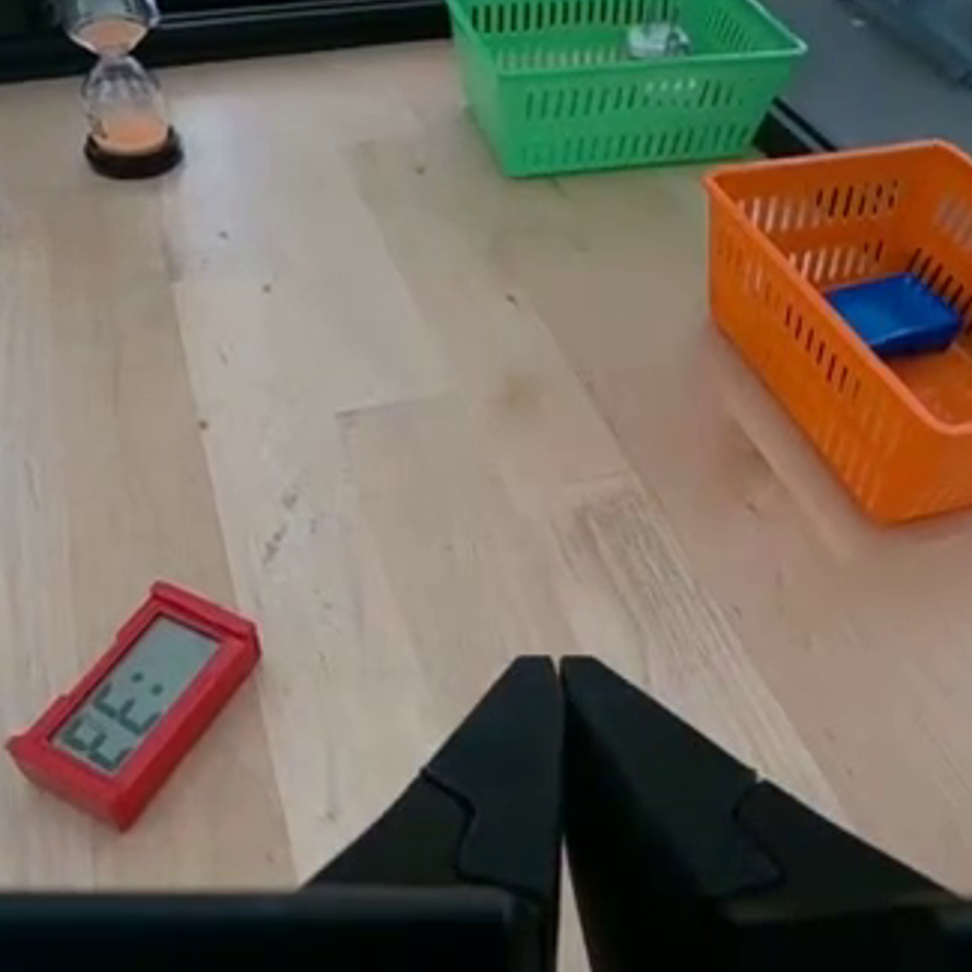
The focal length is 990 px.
Operator: Someone ordered these by distance from the lens, farthest first: the red timer, then the hourglass. Is that correct or wrong?
Options: wrong | correct
Robot: wrong
Operator: Scanning the photo from its left edge to its right, does the centre come before or after the red timer?
Options: after | before
Robot: after
Operator: Subtracting the camera distance of the red timer from that of the hourglass, is the result positive or negative?
Options: positive | negative
Robot: positive
Operator: When the red timer is dragged toward the photo's centre, which side of it leads, right or left?
Options: left | right
Robot: right
